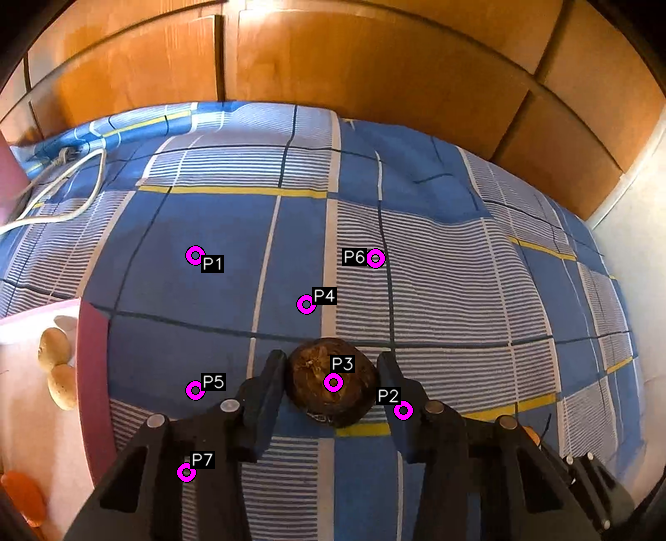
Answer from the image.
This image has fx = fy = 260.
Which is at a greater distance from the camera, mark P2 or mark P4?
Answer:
mark P4
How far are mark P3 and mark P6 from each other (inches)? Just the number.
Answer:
3.5
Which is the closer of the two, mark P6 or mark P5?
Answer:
mark P5
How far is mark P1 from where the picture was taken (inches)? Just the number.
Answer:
5.7
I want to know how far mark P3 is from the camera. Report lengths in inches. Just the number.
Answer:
4.1
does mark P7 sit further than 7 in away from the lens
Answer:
No.
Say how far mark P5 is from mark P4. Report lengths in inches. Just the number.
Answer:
3.0
